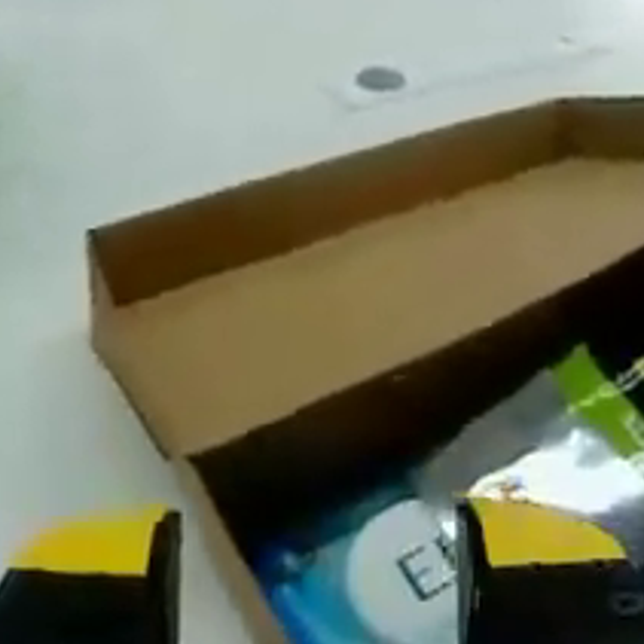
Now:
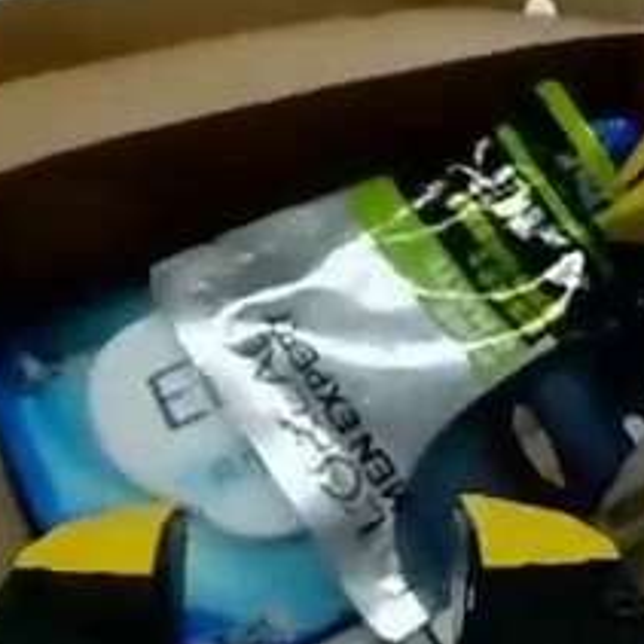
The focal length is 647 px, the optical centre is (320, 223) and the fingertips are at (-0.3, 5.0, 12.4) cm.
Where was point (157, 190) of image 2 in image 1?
[403, 406]
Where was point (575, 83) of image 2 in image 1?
out of view
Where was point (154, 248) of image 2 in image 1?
[406, 447]
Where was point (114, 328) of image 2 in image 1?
[365, 518]
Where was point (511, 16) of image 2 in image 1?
[638, 170]
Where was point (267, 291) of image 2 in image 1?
[501, 470]
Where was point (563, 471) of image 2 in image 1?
out of view
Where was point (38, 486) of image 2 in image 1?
out of view
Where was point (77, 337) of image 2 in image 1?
[331, 529]
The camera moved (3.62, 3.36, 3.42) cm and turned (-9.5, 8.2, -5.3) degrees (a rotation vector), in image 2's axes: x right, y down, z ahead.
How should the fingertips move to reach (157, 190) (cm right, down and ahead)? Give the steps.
Same point in image 1: (403, 406)
Lens distortion: small
Without the rotation = (403, 406) rotated by (9.5, -8.2, 5.3) degrees = (297, 296)
Shift in x = 297 - 157 = 140 px
Pixels from centre = 297 - 320 = -23 px
Depth = (focal length · move right - pixels from centre · move ahead) / shift = (647 · 3.62 - (-23) · 3.42) / 140 = (2342.14 - (-78.66)) / 140 = 2420.8 / 140 = 17.3 cm
Right of the camera = (x - centre x) · depth / focal length = (157 - 320) · 17.3 / 647 = -4.4 cm
Down from the camera = (y - centre y) · depth / focal length = (190 - 223) · 17.3 / 647 = -0.9 cm
From the fingertips = (right, down, depth) - fingertips = (-4.4, -0.9, 17.3) - (-0.3, 5.0, 12.4) = (-4.1, -5.9, 4.9) cm
Would the fingertips close on that exact spot? no
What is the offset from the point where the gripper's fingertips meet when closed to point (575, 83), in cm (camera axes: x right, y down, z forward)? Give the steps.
Same point in image 1: out of view, so can't triangulate
Estimated depth ≈ 23.8 cm
Right of the camera ≈ 10.1 cm
Down from the camera ≈ -5.5 cm
From the fingertips = (right, down, depth) - fingertips = (10.1, -5.5, 23.8) - (-0.3, 5.0, 12.4) = (10.4, -10.5, 11.4) cm
Would the fingertips close on that exact spot? no
